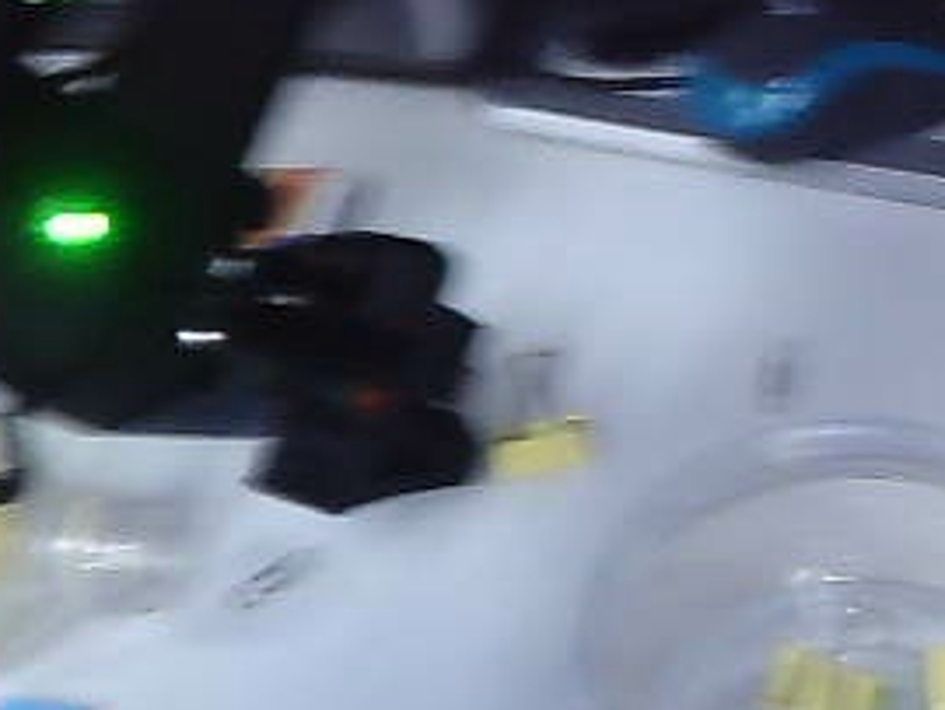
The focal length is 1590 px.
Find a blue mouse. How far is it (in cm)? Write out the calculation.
Pixel: (803, 78)
Opposite edges: (836, 6), (843, 153)
Size in the image = sqrt((843 - 836)^2 + (153 - 6)^2) = 147 px
True size: about 4.2 cm
Depth = focal length * true size / size in the image = 1590 * 4.2 / 147 = 45.4 cm
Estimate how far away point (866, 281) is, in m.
0.450
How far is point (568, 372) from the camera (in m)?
0.454
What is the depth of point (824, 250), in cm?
46.3
